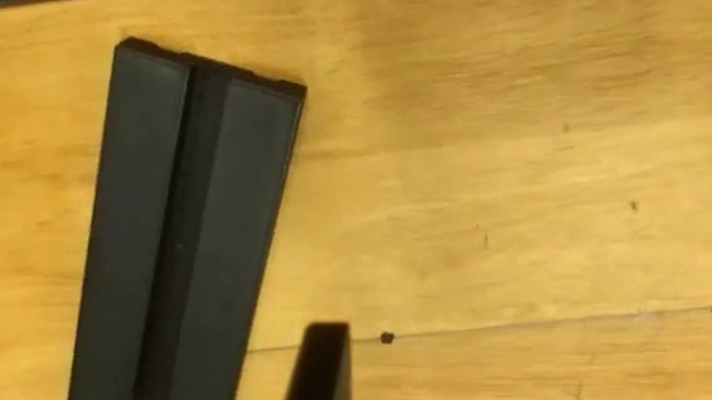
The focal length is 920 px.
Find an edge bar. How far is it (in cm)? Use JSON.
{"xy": [190, 240], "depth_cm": 33.6}
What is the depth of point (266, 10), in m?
0.314
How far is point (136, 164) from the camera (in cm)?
32.2
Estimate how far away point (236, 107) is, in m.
0.311
